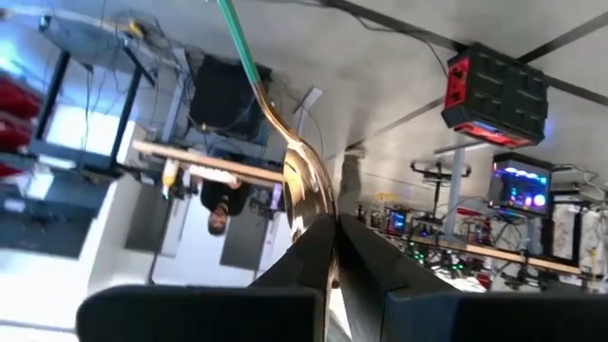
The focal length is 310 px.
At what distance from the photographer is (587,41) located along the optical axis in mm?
1284

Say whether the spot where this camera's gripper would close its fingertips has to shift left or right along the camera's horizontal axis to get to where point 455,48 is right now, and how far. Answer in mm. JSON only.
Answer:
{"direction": "right", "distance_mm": 724}

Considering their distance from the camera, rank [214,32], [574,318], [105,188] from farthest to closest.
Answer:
[105,188], [214,32], [574,318]

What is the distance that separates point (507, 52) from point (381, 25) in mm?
608

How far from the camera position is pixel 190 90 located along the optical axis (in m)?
2.174

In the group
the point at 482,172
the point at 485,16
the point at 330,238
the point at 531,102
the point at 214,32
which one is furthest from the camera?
the point at 482,172

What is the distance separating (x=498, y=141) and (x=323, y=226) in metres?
1.769

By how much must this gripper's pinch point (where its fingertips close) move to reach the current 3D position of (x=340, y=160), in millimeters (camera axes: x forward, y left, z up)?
(4028, -443, 207)

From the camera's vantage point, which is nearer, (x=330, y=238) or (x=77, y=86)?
(x=330, y=238)

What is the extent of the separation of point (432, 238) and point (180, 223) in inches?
126.15

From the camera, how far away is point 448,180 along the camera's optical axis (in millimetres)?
3766

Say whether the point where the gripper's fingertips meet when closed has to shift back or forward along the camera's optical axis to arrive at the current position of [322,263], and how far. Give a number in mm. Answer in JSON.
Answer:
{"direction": "back", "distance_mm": 43}

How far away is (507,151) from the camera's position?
2.813 m

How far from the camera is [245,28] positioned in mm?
1711

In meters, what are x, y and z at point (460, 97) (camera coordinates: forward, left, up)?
(1.404, -0.705, 0.352)

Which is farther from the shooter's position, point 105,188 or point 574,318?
point 105,188

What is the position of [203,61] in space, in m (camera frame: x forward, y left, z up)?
(2.102, 0.708, 0.775)

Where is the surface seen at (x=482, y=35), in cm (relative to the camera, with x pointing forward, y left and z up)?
(136.8, -78.8, 62.3)

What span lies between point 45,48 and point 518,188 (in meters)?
4.133

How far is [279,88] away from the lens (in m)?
2.390

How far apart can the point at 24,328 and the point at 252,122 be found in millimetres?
3347

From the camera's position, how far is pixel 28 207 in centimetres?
180.7

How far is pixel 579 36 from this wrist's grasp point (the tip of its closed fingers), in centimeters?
171.5

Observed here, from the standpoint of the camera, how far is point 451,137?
2709 mm

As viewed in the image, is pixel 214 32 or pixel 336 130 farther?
pixel 336 130

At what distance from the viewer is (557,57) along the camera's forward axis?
1414 millimetres

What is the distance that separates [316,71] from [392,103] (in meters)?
0.630
